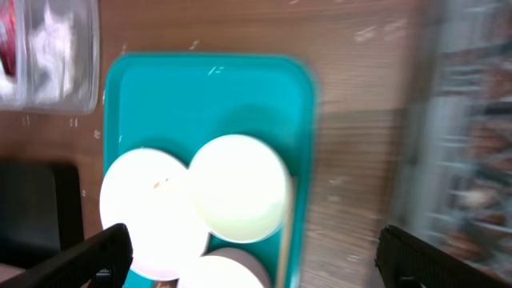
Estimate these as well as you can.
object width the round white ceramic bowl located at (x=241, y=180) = 11.4 cm
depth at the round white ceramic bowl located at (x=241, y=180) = 28.1 cm
